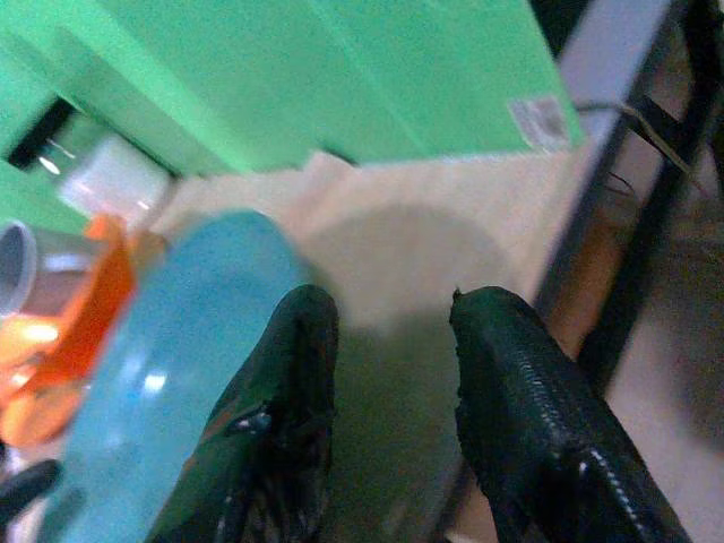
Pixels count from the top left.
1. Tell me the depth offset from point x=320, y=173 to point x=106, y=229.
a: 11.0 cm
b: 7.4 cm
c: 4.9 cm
a: 11.0 cm
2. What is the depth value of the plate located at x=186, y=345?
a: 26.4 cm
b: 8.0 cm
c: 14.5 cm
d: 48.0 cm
a: 26.4 cm
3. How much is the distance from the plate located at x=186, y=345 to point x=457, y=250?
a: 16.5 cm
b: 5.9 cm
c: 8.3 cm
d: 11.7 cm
a: 16.5 cm
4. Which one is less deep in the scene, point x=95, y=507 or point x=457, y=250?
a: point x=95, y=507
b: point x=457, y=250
b: point x=457, y=250
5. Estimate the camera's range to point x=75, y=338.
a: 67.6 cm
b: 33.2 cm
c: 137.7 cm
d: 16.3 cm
b: 33.2 cm
